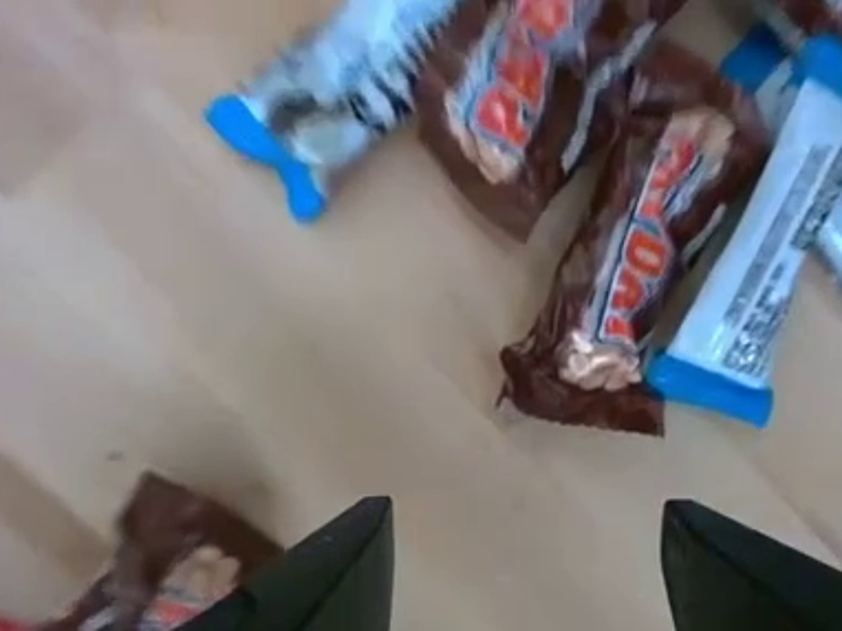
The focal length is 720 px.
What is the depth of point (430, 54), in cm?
15.4
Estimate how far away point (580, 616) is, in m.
0.195
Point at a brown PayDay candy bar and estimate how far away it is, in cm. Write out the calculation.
Position in the image: (684, 164)
Edge pixels: (570, 423), (705, 64)
Size in the image = sqrt((705 - 570)**2 + (423 - 64)**2) = 384 px
Physical size ~ 9.4 cm
Depth = focal length * physical size / size in the image = 720 * 9.4 / 384 = 17.6 cm
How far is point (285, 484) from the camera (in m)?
0.180
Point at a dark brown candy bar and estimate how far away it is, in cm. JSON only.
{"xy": [521, 89], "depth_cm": 15.4}
